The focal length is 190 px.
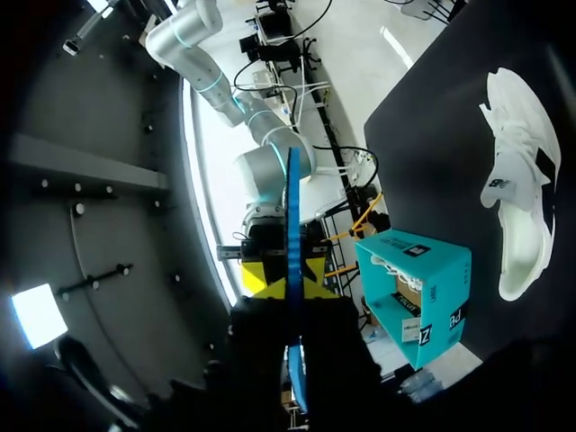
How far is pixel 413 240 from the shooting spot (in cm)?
44.8

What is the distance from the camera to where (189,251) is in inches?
119.13

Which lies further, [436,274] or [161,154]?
[161,154]

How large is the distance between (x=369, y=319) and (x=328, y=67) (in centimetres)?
427.5

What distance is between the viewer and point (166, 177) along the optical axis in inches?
112.42

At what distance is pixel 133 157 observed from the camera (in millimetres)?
2272

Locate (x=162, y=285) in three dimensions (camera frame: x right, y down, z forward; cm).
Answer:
(-212.6, 121.2, 238.8)

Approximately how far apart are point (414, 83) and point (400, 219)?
42.8 centimetres

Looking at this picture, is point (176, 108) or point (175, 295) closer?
point (175, 295)

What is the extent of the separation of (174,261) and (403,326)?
141.22 inches

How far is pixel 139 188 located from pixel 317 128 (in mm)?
3211

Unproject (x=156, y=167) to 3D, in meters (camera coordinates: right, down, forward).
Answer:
(-2.553, -0.819, 2.810)

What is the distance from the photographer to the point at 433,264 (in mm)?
290

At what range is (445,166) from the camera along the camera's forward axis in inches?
11.78

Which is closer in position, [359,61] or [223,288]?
[359,61]

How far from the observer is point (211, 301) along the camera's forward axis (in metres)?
3.085

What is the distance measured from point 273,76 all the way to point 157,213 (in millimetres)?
3304

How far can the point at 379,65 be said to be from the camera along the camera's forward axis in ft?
3.909

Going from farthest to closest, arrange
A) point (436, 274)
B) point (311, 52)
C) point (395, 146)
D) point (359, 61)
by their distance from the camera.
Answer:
point (311, 52) > point (359, 61) > point (395, 146) > point (436, 274)

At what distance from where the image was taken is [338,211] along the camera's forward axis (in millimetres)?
2999

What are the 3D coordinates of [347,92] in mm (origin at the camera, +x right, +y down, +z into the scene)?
(712, -1538, 2021)

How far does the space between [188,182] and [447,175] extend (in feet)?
10.480

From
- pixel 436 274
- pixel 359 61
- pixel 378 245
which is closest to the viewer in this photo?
pixel 436 274
